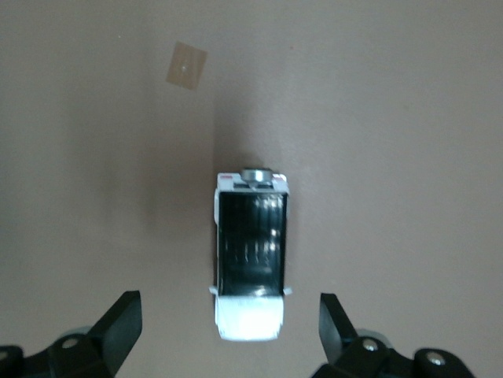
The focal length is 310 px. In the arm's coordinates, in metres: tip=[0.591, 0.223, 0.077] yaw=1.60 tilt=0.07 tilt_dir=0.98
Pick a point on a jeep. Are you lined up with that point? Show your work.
Jeep: at (251, 260)
Spot straight below the gripper: (233, 276)
Gap right in the picture ≈ 0.012 m
Gap up in the picture ≈ 0.011 m
Picture right, in the arm's axes = (cos(yaw), sin(yaw)) = (cos(1.60), sin(1.60)) = (-0.029, 1.000)
Picture up, in the arm's axes = (-sin(yaw), cos(yaw)) = (-1.000, -0.029)
Move = gap right * picture right + gap up * picture up = 0.012 * (-0.029, 1.000) + 0.011 * (-1.000, -0.029) = (-0.011, 0.012) m
Goal = tip + move = (0.591, 0.223) + (-0.011, 0.012) = (0.580, 0.235) m
Length of the move = sqrt((-0.011)^2 + 0.012^2) = 0.016 m
Lined up (within 0.02 m)? 0.016 < 0.02, so yes
